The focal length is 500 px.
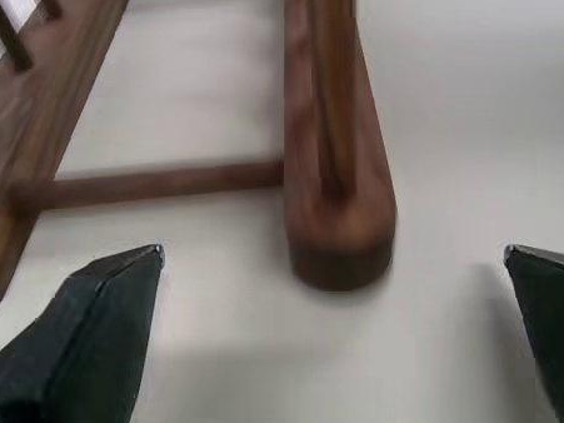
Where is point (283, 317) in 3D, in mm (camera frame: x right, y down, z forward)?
(0, 25, 113)

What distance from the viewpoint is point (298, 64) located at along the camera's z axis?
14.1cm

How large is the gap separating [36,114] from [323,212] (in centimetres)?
9.6

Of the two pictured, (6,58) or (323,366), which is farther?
(6,58)

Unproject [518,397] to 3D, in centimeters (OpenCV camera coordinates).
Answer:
(4.7, 3.7, 9.6)

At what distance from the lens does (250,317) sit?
11.4 cm

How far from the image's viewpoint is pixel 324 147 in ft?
0.348

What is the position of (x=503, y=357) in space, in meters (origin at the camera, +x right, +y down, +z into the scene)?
(0.047, 0.031, 0.102)

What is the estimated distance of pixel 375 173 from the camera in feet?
0.384

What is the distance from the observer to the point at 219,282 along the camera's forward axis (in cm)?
12.1

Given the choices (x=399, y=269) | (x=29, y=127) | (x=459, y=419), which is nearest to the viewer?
(x=459, y=419)

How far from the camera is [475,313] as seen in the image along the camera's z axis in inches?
4.30

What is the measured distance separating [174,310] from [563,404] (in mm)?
82

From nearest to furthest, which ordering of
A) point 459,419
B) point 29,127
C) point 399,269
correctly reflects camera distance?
point 459,419 < point 399,269 < point 29,127

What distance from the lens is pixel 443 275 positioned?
0.117m

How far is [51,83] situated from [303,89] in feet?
0.277

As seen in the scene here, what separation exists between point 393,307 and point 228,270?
4.1cm

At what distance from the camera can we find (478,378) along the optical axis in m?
0.099

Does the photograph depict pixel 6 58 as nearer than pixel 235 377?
No

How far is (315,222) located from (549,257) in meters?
0.046

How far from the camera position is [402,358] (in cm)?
10.4

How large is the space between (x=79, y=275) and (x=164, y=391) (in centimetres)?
3.7
